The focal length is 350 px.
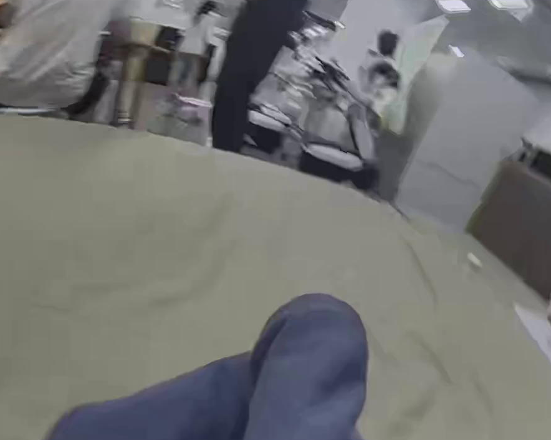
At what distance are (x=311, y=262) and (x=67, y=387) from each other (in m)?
0.389

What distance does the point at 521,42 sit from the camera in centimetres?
648.0

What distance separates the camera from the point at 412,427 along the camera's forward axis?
0.903 feet

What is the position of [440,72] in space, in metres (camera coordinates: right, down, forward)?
(1.524, -1.537, 3.117)

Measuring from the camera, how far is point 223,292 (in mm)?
389

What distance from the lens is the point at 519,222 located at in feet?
3.422

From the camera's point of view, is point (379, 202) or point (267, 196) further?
point (379, 202)

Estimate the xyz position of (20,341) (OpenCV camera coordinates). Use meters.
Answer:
(-0.213, 0.083, 0.234)

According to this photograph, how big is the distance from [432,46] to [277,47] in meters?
2.557

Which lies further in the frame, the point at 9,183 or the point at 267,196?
the point at 267,196

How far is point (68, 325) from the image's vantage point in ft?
0.884

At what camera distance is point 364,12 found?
5257 mm

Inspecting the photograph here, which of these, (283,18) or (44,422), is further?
(283,18)

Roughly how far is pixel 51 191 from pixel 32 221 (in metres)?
0.104

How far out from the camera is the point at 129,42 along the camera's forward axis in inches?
58.17

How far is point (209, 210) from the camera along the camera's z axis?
59.6cm

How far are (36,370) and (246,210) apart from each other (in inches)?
18.47

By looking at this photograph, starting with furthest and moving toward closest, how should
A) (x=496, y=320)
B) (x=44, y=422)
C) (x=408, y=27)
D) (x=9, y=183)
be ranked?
(x=408, y=27) → (x=496, y=320) → (x=9, y=183) → (x=44, y=422)

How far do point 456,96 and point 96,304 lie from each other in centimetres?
339.7

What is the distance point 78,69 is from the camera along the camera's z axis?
3.899ft

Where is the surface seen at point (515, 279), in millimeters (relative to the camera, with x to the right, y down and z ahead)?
(747, 145, 933)

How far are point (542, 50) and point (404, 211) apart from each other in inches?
339.14

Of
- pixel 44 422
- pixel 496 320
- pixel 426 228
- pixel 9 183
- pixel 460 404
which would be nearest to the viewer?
pixel 44 422
